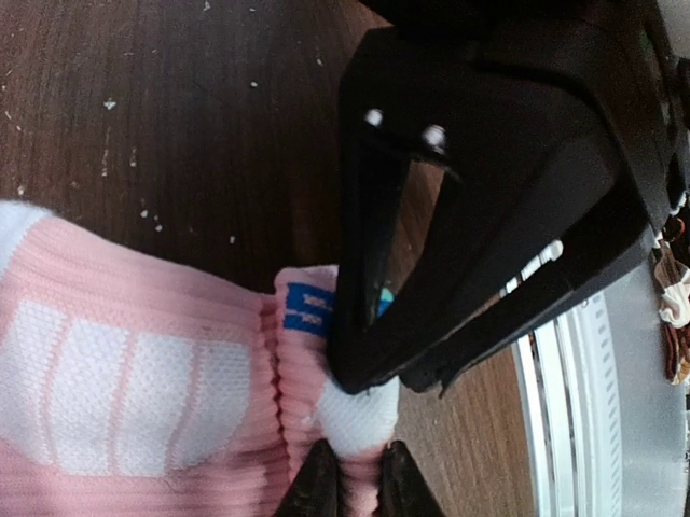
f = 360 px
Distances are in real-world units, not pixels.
**Question:** Judging from the image, how far is the spot at pixel <413, 107> from the spot at pixel <429, 501>?
**Answer:** ~0.075 meters

**Question:** dist the spot at pixel <325, 315> to the spot at pixel <544, 410>?
**Answer:** ~0.148 meters

**Question:** distance camera the spot at pixel <565, 385>
**Answer:** ~0.183 meters

**Question:** farther from camera: the spot at pixel <544, 410> than the spot at pixel <325, 315>? (yes/no)
**Answer:** yes

**Question:** What's the length of the vector from the spot at pixel <264, 277> to the spot at pixel <491, 492>?
**Answer:** ~0.138 meters

